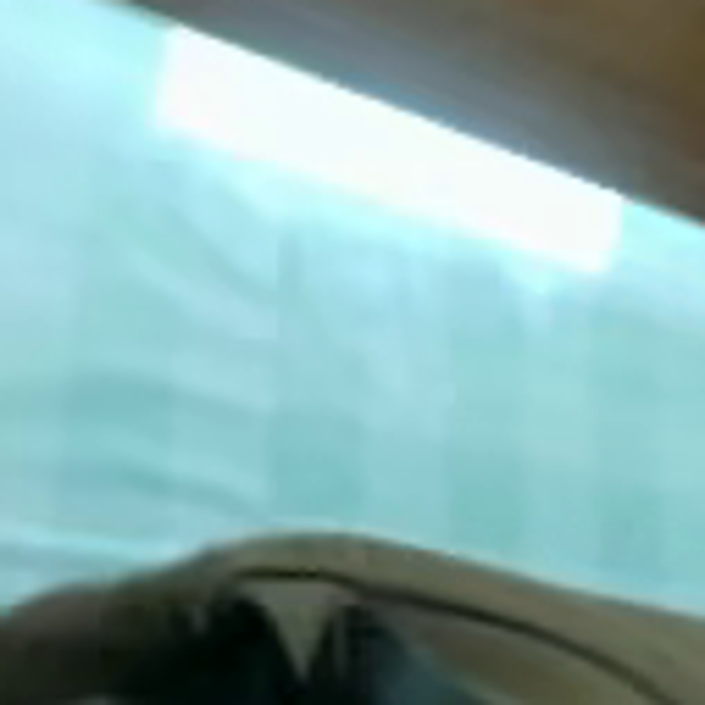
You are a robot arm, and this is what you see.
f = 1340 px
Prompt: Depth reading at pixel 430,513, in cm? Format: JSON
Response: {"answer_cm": 49.6}

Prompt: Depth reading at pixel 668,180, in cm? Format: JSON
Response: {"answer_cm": 63.7}

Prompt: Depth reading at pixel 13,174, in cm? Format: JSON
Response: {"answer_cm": 43.7}

